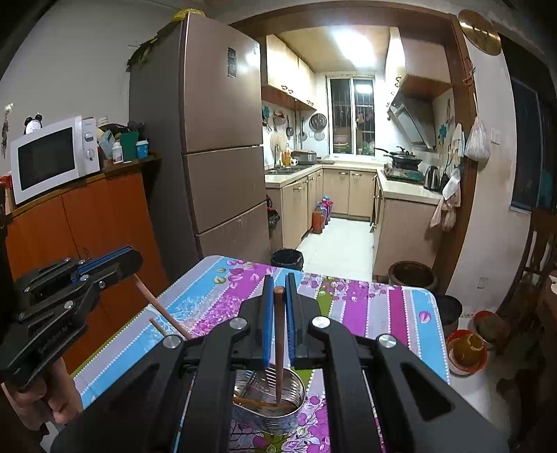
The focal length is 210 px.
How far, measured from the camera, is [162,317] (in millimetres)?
467

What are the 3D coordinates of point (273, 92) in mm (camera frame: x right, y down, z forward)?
(-64, -1385, 1821)

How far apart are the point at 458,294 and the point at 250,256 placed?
4.924 feet

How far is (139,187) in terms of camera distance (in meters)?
0.805

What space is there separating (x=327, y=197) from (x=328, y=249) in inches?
40.33

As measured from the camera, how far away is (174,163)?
805 millimetres

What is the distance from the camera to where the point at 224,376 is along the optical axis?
51 millimetres

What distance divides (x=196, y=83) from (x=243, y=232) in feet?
2.595

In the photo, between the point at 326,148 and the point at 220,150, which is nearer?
the point at 220,150

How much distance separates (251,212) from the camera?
1200 millimetres

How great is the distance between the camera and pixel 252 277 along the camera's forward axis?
63.6cm

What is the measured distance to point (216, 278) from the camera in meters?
0.632

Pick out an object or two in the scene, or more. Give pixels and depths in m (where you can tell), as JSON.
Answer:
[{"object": "worktop", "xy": [383, 307], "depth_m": 0.479}, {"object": "metal utensil holder", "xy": [275, 415]}, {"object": "brown chopstick", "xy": [279, 342]}, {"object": "brown refrigerator", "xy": [216, 139], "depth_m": 0.860}]

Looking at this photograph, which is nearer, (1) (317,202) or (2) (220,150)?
(2) (220,150)

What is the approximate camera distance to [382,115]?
264.1 cm

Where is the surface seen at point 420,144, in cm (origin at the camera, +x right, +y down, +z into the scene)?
(148.3, -89.9, 175.3)

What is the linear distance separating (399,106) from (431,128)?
0.431 m

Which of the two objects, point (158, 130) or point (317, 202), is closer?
point (158, 130)
